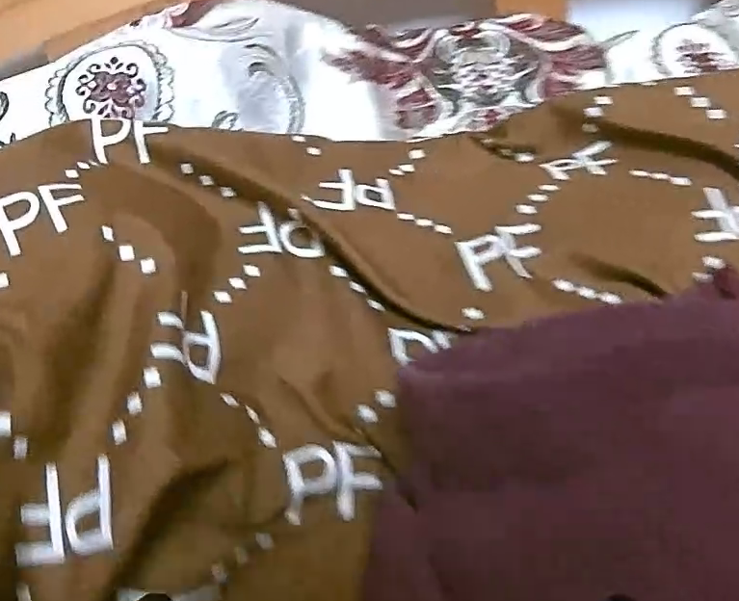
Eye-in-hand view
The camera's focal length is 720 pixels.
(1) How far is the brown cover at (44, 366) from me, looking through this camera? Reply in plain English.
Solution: In camera coordinates, the brown cover at (44, 366) has a depth of 18.6 cm.
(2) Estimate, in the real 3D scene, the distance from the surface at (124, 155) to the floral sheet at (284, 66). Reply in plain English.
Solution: The distance separating the surface at (124, 155) and the floral sheet at (284, 66) is roughly 12.5 cm.
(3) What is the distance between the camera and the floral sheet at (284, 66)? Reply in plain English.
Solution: The picture puts the floral sheet at (284, 66) at a depth of 36.0 cm.
